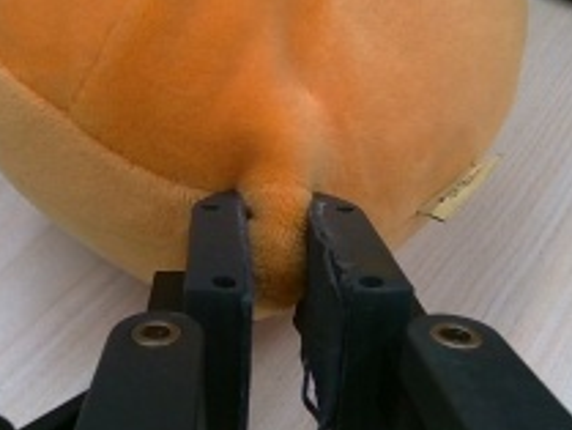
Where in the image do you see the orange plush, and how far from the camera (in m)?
(217,61), 0.091 m

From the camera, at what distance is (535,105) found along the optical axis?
0.224 meters

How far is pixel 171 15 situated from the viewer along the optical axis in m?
0.091

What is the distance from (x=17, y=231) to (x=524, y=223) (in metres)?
0.152

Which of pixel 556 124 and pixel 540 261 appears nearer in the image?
pixel 540 261

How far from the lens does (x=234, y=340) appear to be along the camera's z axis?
0.245ft

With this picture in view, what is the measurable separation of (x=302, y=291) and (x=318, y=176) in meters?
0.019

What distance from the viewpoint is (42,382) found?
14.1 cm

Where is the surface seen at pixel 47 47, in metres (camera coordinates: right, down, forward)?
(-0.038, -0.027, 0.091)

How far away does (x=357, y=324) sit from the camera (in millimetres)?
76

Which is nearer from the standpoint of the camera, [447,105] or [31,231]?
[447,105]

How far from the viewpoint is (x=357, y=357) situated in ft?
0.253

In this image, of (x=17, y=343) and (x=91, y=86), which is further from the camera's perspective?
(x=17, y=343)

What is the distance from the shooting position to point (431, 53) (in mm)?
113

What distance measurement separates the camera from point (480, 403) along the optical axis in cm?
6.1

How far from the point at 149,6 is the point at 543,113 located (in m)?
0.172

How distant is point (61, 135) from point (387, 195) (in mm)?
60

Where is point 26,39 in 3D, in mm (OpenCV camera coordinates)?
(-42, -28, 91)
